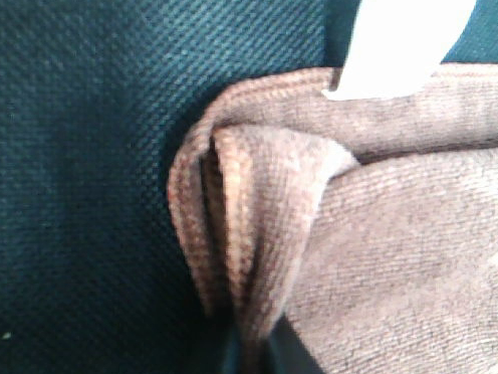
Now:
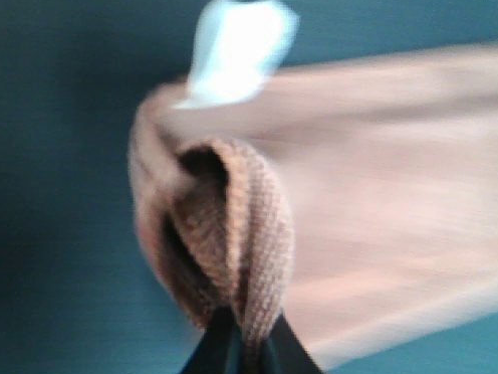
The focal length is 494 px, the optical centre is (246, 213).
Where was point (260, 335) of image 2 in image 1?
on the gripper
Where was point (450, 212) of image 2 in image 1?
out of view
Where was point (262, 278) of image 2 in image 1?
moved
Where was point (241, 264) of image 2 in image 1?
moved
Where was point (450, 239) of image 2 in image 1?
out of view
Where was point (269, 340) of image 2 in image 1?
on the gripper
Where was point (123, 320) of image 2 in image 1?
out of view
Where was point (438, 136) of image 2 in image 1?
out of view
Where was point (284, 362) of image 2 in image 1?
on the gripper
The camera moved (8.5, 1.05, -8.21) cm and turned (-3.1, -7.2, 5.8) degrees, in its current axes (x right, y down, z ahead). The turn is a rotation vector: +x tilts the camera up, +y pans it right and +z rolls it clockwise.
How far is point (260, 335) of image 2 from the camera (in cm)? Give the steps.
Match in image 1: it moves with the camera, so can't triangulate
Depth ≈ 10.1 cm
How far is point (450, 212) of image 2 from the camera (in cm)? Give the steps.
Match in image 1: out of view, so can't triangulate
Depth ≈ 26.2 cm
